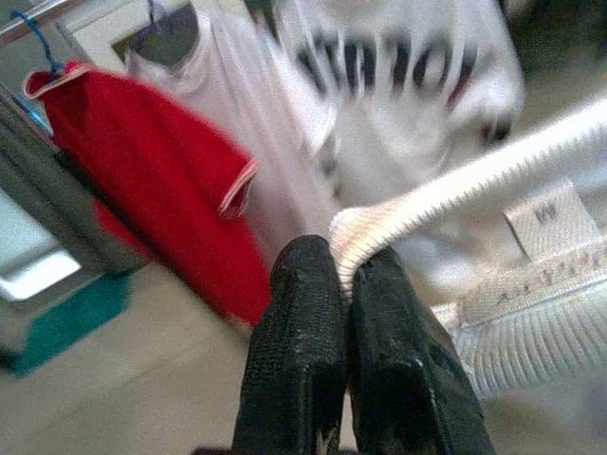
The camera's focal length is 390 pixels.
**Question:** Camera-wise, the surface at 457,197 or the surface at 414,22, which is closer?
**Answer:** The surface at 457,197

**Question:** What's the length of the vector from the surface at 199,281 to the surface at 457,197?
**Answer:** 0.763 m

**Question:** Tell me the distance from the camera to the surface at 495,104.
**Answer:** 0.607 m

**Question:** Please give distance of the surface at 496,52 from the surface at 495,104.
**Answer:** 0.076 m

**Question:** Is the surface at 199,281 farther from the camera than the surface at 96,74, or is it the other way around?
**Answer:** The surface at 199,281

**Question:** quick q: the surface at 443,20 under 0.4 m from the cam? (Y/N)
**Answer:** N

